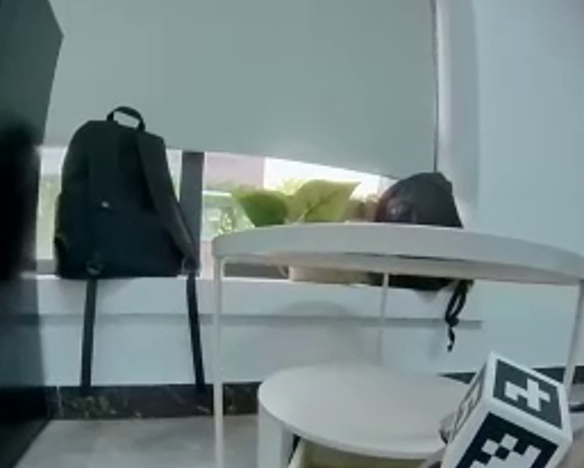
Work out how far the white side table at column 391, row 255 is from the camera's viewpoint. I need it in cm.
31.0
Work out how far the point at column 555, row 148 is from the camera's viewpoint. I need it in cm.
133.8
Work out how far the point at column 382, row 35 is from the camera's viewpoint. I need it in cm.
142.1
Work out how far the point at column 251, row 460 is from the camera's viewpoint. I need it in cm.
65.4
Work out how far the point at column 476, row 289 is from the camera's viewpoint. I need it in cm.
115.4
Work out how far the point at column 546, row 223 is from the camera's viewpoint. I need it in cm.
128.3
